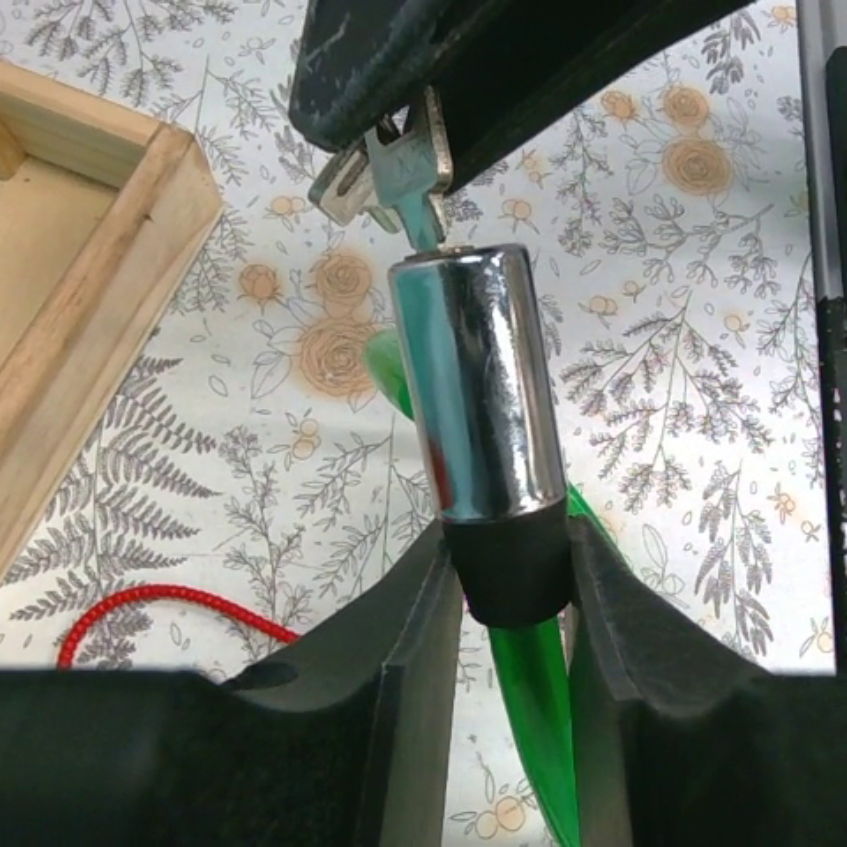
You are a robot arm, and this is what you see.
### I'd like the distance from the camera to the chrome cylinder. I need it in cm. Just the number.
10.4

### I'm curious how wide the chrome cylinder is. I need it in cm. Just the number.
2.0

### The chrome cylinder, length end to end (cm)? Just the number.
3.9

